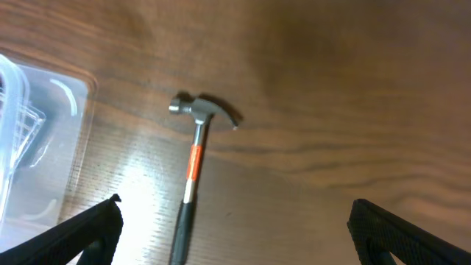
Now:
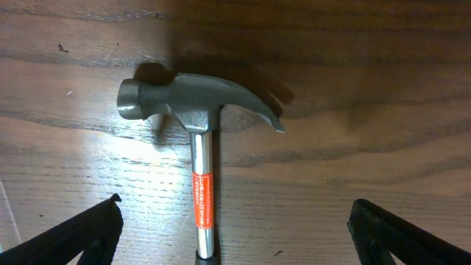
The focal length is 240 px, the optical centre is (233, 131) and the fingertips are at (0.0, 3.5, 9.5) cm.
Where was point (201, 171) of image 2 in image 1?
[196, 144]
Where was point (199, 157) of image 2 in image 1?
[197, 136]
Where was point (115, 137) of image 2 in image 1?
[158, 125]
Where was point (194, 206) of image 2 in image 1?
[188, 166]
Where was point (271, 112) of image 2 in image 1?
[233, 123]
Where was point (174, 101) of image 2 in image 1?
[193, 108]
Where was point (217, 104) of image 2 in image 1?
[211, 112]
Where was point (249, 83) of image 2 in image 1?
[225, 109]
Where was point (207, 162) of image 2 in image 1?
[200, 140]
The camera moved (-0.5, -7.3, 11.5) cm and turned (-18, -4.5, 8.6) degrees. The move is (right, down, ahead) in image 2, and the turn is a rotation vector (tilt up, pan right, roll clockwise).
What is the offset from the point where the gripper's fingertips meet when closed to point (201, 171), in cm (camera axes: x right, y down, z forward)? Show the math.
Same point in image 1: (196, 144)
Lens distortion: small
Without the rotation = (196, 144) rotated by (18, 4.5, -8.6) degrees = (211, 72)
Disparity in y = 72 − 171 = -99 px
Pixels from centre = 72 − 131 = -59 px
Depth = (focal length × move down − pixels from centre × move ahead) ÷ disparity = (240 × (-7.3) − (-59) × 11.5) ÷ (-99) = (-1752 − (-678.5)) ÷ (-99) = -1073.5 ÷ (-99) = 10.8 cm
Right of the camera = (x − centre x) × depth ÷ focal length = (201 − 233) × 10.8 ÷ 240 = -1.4 cm
Down from the camera = (y − centre y) × depth ÷ focal length = (171 − 131) × 10.8 ÷ 240 = 1.8 cm
From the fingertips = (right, down, depth) − fingertips = (-1.4, 1.8, 10.8) − (0.0, 3.5, 9.5) = (-1.4, -1.7, 1.3) cm
Is that point where the fingertips would close? no
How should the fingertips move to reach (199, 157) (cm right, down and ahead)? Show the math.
Same point in image 1: (197, 136)
Lens distortion: small
Without the rotation = (197, 136) rotated by (18, 4.5, -8.6) degrees = (210, 63)
Disparity in y = 63 − 157 = -94 px
Pixels from centre = 63 − 131 = -68 px
Depth = (focal length × move down − pixels from centre × move ahead) ÷ disparity = (240 × (-7.3) − (-68) × 11.5) ÷ (-94) = (-1752 − (-782)) ÷ (-94) = -970 ÷ (-94) = 10.3 cm
Right of the camera = (x − centre x) × depth ÷ focal length = (199 − 233) × 10.3 ÷ 240 = -1.5 cm
Down from the camera = (y − centre y) × depth ÷ focal length = (157 − 131) × 10.3 ÷ 240 = 1.1 cm
From the fingertips = (right, down, depth) − fingertips = (-1.5, 1.1, 10.3) − (0.0, 3.5, 9.5) = (-1.5, -2.4, 0.8) cm
Is that point where the fingertips would close? no
